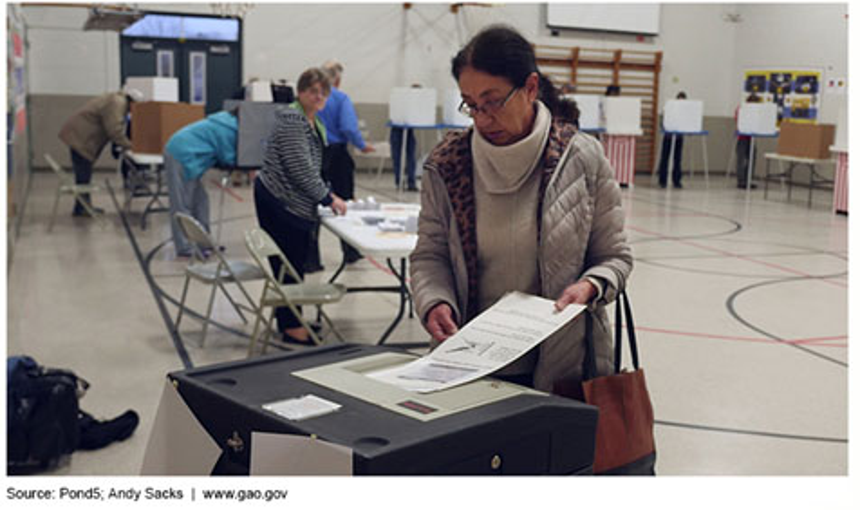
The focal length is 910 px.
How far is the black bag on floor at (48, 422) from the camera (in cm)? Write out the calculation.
Edge pixels: (28, 356), (28, 474)
Actual size: about 39.1 cm
Size in the image = 474 - 356 = 118 px
Depth = focal length * actual size / size in the image = 910 * 39.1 / 118 = 301.5 cm
